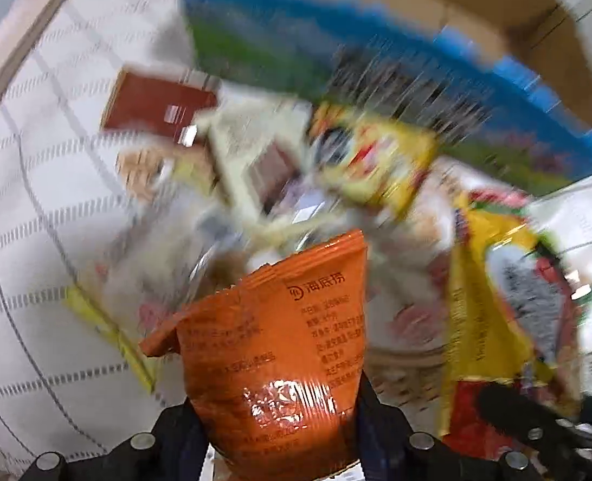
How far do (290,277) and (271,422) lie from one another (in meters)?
0.043

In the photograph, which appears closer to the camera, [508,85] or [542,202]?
[508,85]

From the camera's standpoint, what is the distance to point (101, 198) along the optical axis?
0.193 m

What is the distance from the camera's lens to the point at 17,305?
165 mm

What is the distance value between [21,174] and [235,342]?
22.8cm

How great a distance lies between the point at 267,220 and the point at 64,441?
0.709 feet

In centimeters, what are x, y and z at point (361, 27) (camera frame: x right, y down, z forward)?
(4.2, -13.6, 17.7)

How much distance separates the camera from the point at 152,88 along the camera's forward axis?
8.63 inches

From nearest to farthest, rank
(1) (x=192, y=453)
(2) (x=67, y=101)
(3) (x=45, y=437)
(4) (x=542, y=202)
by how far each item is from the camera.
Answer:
(1) (x=192, y=453)
(3) (x=45, y=437)
(2) (x=67, y=101)
(4) (x=542, y=202)

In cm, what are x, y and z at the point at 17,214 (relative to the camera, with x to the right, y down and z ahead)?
(-19.9, -2.8, 17.9)

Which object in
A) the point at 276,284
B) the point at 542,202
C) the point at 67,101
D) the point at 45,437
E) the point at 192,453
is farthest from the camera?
the point at 542,202

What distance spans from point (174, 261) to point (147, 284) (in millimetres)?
21

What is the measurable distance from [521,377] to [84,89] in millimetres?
337

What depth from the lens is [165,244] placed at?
0.601ft

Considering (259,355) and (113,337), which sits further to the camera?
(113,337)

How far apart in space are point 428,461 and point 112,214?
0.689 feet

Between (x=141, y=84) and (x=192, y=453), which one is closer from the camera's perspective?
(x=192, y=453)

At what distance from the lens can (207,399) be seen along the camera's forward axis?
0.278 ft

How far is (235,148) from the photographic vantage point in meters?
0.226

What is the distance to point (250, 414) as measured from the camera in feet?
0.271

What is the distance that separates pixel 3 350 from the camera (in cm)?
16.0

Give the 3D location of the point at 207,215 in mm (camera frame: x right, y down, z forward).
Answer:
(-53, -16, 199)

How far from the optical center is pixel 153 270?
175 millimetres
